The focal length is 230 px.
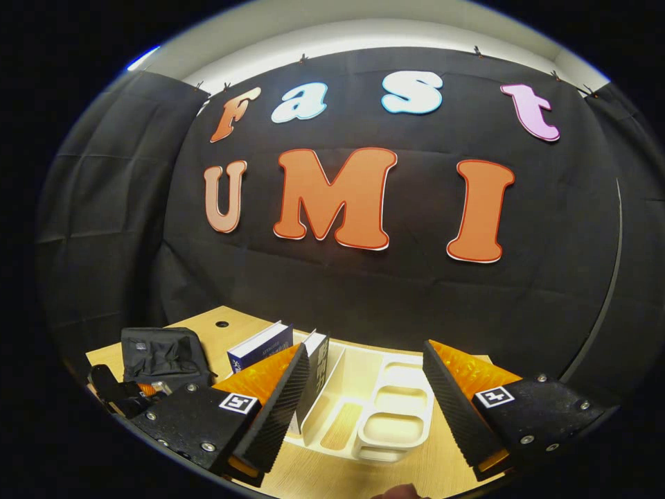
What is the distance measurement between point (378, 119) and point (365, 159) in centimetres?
14.5

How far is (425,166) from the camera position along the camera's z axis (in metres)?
0.48

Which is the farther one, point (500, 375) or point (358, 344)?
point (358, 344)

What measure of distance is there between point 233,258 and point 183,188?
566mm

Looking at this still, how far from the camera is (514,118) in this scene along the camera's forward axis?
1.124 feet

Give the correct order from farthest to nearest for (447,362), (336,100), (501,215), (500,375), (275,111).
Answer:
1. (275,111)
2. (336,100)
3. (501,215)
4. (447,362)
5. (500,375)

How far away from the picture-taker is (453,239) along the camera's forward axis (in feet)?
1.64

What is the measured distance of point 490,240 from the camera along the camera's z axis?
18.25 inches

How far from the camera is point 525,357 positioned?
1.515 ft

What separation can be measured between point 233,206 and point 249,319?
51.1 cm

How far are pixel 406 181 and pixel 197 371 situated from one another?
78.4 centimetres

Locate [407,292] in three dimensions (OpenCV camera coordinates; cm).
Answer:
(20.7, 13.7, 58.6)

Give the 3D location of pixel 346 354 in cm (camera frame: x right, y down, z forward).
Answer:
(2.3, 23.7, 40.2)

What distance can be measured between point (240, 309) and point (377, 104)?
1014 millimetres

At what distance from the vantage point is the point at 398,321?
621 millimetres

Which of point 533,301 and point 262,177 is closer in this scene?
point 533,301

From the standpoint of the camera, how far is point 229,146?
2.461 ft

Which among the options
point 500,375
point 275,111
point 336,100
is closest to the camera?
point 500,375

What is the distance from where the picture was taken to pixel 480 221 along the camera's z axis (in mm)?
462

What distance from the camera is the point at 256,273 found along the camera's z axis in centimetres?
80.0

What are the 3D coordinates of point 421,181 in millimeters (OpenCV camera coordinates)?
(214, -191, 496)

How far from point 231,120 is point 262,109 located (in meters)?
0.20

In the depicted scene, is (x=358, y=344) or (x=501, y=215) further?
(x=358, y=344)
